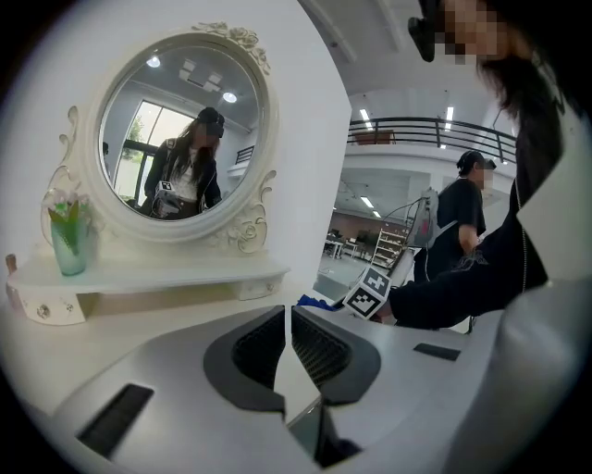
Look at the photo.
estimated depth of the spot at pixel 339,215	5194 millimetres
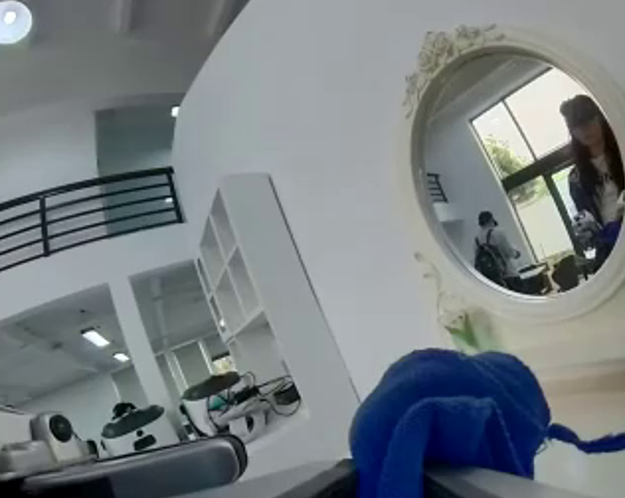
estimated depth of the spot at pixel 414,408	88 millimetres
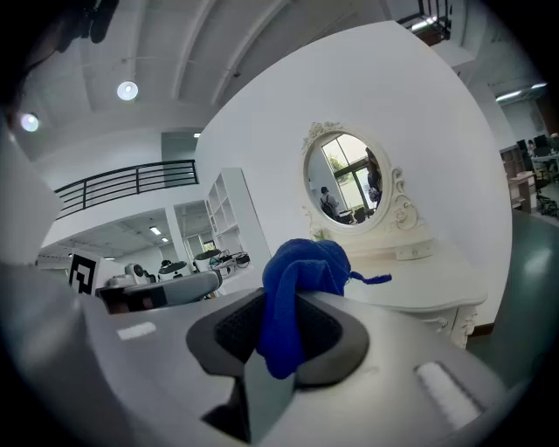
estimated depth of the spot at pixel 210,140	2023 millimetres
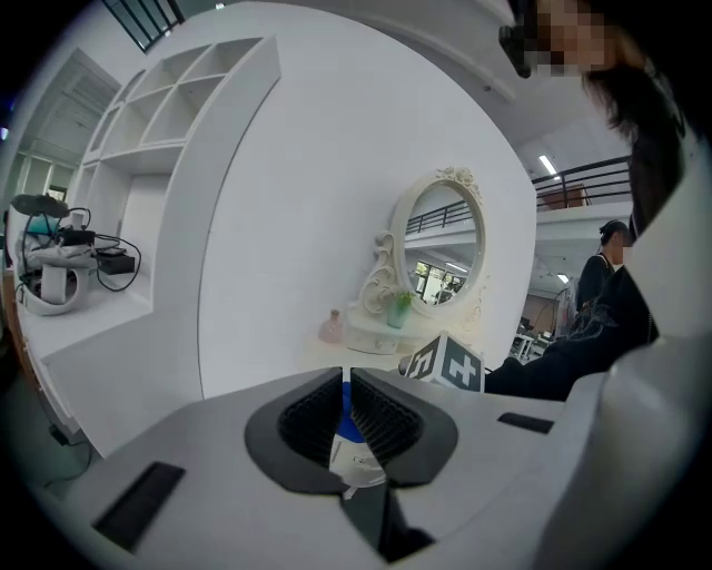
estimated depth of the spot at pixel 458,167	603 millimetres
